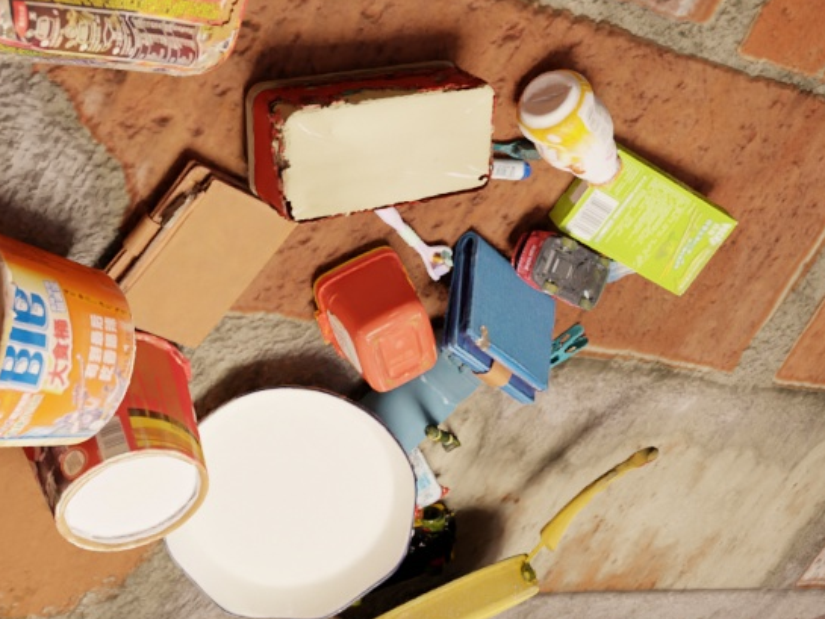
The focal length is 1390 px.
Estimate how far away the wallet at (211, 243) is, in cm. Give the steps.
Edges: (246, 190), (136, 328)
Real size: about 12.6 cm
Size in the image = sqrt((246 - 136)^2 + (328 - 190)^2) = 176 px
Distance from the camera = focal length * real size / size in the image = 1390 * 12.6 / 176 = 99.5 cm
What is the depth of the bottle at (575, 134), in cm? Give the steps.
Edges: (536, 76), (607, 183)
Real size: about 10.0 cm
Size in the image = sqrt((607 - 536)^2 + (183 - 76)^2) = 128 px
Distance from the camera = focal length * real size / size in the image = 1390 * 10.0 / 128 = 108.6 cm
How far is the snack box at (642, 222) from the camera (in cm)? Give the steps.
Edges: (572, 181), (704, 266)
Real size: about 13.5 cm
Size in the image = sqrt((704 - 572)^2 + (266 - 181)^2) = 157 px
Distance from the camera = focal length * real size / size in the image = 1390 * 13.5 / 157 = 119.5 cm
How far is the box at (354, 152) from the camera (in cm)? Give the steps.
Edges: (246, 156), (493, 126)
Real size: about 17.3 cm
Size in the image = sqrt((493 - 246)^2 + (156 - 126)^2) = 249 px
Distance from the camera = focal length * real size / size in the image = 1390 * 17.3 / 249 = 96.6 cm
